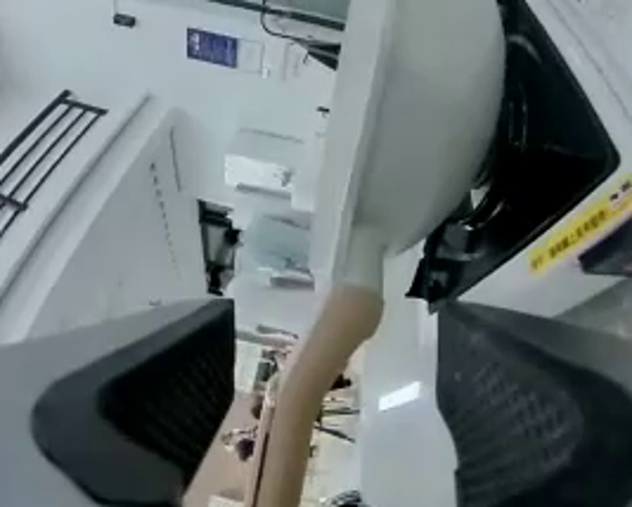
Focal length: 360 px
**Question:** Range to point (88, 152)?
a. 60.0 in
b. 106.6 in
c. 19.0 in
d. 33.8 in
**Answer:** b

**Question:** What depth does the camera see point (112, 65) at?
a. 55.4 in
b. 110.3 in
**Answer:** b

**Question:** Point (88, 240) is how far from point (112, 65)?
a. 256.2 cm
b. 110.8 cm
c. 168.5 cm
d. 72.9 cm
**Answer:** c

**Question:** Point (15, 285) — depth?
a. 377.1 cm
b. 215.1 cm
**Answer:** b

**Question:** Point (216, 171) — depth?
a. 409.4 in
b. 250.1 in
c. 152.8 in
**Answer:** c

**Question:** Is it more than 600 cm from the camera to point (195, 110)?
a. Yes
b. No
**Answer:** b

